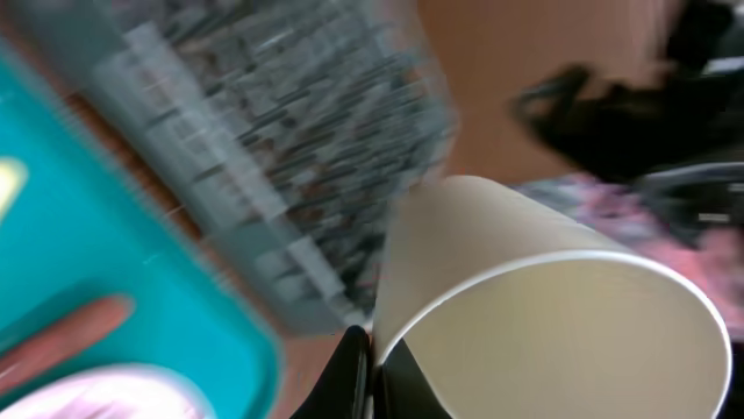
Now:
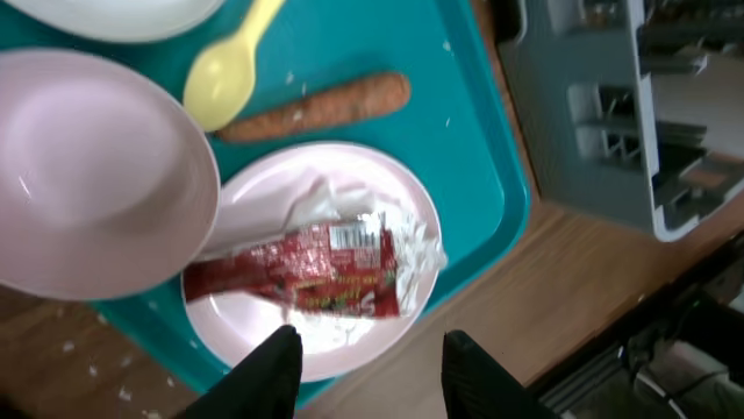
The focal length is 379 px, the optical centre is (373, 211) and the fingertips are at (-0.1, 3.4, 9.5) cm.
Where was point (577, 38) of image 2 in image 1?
[244, 229]
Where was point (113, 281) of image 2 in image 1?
out of view
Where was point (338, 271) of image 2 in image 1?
out of view
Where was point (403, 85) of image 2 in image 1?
[121, 303]
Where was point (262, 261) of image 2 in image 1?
out of view
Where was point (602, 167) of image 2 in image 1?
[304, 301]
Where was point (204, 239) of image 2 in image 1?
out of view
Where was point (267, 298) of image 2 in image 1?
out of view
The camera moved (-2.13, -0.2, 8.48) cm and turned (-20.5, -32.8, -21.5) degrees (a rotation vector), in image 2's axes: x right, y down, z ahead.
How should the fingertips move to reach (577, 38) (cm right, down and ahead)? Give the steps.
Match in image 1: (244, 229)
Lens distortion: small
Without the rotation = (244, 229) rotated by (20.5, 32.8, 21.5) degrees = (494, 81)
Parallax in x = 494 - 577 = -83 px
Pixels from centre = 494 - 373 = 121 px
Depth = (focal length * move right - pixels from centre * move ahead) / parallax = (379 * (-2.13) - 121 * 8.48) / (-83) = (-807.27 - 1026.08) / (-83) = -1833.35 / (-83) = 22.1 cm
Right of the camera ≈ 12.0 cm
Down from the camera ≈ -10.2 cm
From the fingertips = (right, down, depth) - fingertips = (12.0, -10.2, 22.1) - (-0.1, 3.4, 9.5) = (12.1, -13.6, 12.6) cm
If I closed now, would that point be between the fingertips? no
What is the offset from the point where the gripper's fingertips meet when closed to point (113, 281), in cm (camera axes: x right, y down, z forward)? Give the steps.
Match in image 1: out of view, so can't triangulate
Estimated depth ≈ 19.6 cm
Right of the camera ≈ -13.6 cm
Down from the camera ≈ 3.7 cm
From the fingertips = (right, down, depth) - fingertips = (-13.6, 3.7, 19.6) - (-0.1, 3.4, 9.5) = (-13.5, 0.3, 10.1) cm
If I closed now, would that point be between the fingertips? no
